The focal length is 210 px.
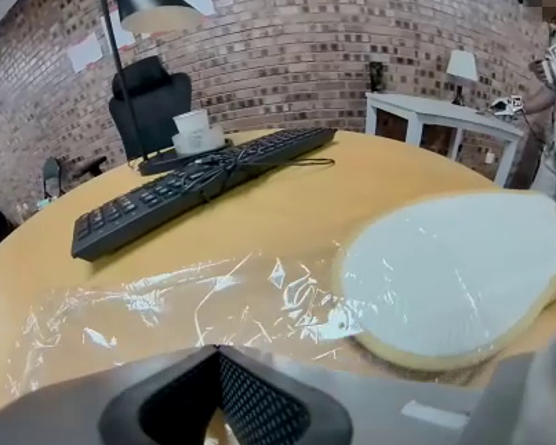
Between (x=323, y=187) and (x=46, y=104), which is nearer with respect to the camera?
(x=323, y=187)

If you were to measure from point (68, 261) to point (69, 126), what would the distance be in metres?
2.113

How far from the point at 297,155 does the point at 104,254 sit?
1.036ft

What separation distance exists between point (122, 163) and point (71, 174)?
73.8 cm

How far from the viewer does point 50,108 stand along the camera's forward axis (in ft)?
3.470

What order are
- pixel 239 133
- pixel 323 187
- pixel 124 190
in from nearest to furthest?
pixel 323 187, pixel 124 190, pixel 239 133

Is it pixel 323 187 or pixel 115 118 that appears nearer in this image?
pixel 323 187

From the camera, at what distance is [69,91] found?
1043 mm

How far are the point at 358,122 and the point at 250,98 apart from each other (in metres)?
0.769

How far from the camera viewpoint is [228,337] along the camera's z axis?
11.6 cm

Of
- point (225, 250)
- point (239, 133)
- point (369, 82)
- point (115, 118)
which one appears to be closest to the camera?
point (225, 250)

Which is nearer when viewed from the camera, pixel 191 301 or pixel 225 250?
pixel 191 301

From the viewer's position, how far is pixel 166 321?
118 millimetres

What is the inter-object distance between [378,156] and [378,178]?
0.094 metres

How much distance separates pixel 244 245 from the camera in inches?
7.17

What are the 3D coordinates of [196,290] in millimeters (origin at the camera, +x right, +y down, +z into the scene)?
(-59, 51, 141)

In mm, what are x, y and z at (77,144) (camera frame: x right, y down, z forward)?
(-1783, -817, 1320)

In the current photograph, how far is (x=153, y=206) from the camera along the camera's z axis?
0.194 m

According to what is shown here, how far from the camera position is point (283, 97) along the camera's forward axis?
1.356m

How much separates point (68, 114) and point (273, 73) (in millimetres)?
1766

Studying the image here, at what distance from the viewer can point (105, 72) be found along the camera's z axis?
105.1 centimetres

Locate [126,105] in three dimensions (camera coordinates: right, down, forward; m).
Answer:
(-0.819, -0.717, 0.922)

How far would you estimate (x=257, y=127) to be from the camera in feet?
4.804
